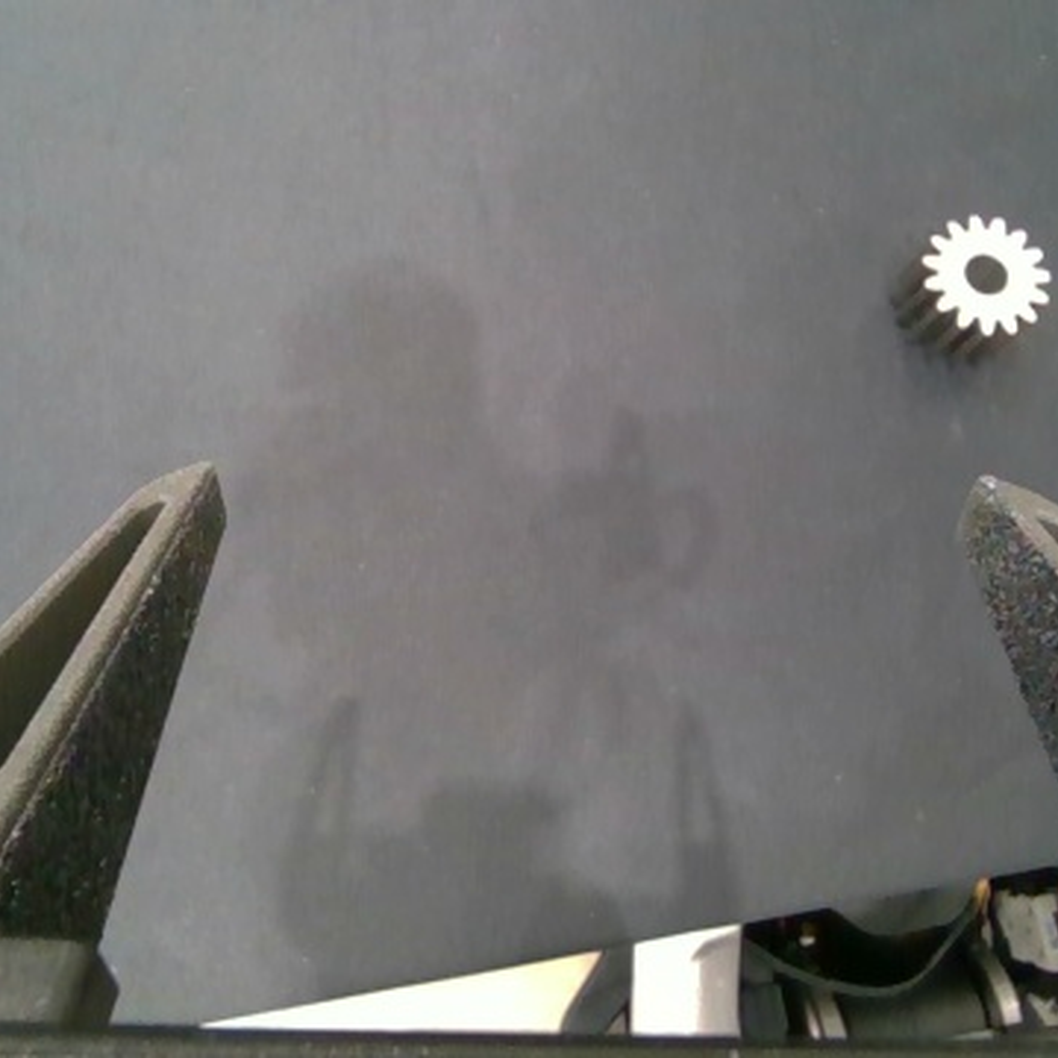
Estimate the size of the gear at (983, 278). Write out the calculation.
Real span ≈ 4.5 cm
Edges: (935, 345), (1018, 231)
Span in the image = √((1018 - 935)² + (345 - 231)²) = 141 px
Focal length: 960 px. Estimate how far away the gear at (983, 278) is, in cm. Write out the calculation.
Depth = focal length · real span / span in the image = 960 · 4.5 / 141 = 30.6 cm
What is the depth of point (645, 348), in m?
0.328
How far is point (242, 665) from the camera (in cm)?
29.8
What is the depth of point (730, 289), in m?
0.334
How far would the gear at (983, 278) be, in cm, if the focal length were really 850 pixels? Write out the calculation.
Depth = focal length · real span / span in the image = 850 · 4.5 / 141 = 27.1 cm
